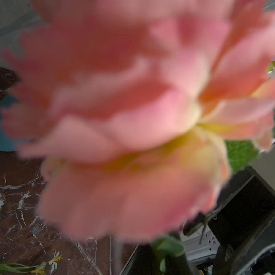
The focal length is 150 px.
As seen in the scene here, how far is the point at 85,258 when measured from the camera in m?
0.467

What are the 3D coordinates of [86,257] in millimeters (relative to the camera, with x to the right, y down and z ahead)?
(-139, 322, 470)

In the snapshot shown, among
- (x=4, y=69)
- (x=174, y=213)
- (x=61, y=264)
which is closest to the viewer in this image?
(x=174, y=213)

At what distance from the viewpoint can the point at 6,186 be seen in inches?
16.32

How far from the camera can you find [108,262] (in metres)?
0.511

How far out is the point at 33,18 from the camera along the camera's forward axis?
479 millimetres

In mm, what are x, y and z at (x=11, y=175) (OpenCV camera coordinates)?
(-302, 87, 432)

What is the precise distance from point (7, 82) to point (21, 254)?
446mm

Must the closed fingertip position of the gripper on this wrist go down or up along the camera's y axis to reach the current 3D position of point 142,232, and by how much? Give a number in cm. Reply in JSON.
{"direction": "up", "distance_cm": 2.8}

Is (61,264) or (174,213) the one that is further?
(61,264)

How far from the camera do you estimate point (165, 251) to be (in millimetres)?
64

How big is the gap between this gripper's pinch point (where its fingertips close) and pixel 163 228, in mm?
65

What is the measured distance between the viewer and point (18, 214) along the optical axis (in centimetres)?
40.7

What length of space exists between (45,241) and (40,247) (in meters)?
0.016

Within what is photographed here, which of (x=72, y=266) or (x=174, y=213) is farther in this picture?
(x=72, y=266)

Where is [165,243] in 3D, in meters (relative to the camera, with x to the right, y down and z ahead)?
(0.012, 0.042, 0.064)

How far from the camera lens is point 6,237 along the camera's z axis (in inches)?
14.71

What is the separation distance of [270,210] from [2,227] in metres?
0.486

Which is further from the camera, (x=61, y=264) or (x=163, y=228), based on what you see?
(x=61, y=264)

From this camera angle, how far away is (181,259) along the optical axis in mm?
60

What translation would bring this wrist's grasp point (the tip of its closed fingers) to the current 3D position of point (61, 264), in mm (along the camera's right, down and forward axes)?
(-200, 246, 326)

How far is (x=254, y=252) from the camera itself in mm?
83

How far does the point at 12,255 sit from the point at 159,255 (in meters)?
0.441

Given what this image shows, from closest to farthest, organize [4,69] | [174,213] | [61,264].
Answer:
[174,213]
[61,264]
[4,69]

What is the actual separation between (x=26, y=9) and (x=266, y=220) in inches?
25.08

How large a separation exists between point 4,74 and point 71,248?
0.522m

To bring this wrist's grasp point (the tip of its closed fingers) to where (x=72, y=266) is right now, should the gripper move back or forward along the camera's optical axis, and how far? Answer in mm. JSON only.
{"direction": "forward", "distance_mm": 340}
